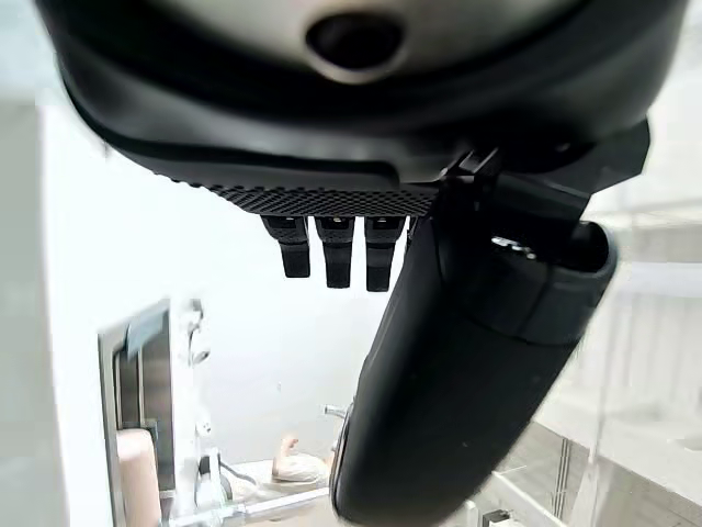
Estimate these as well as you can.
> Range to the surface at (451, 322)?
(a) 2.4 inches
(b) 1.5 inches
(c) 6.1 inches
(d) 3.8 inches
a
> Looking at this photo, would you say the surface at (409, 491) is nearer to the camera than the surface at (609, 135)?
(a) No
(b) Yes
a
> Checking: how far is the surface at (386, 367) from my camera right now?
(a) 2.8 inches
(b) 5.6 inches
a
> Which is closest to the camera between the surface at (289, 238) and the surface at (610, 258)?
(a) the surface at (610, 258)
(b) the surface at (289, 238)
a
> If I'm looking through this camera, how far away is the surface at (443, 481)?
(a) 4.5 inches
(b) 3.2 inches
b
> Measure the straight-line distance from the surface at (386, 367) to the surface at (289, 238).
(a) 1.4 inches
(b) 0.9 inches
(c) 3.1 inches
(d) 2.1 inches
c
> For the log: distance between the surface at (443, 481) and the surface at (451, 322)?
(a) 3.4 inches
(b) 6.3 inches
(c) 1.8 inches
c
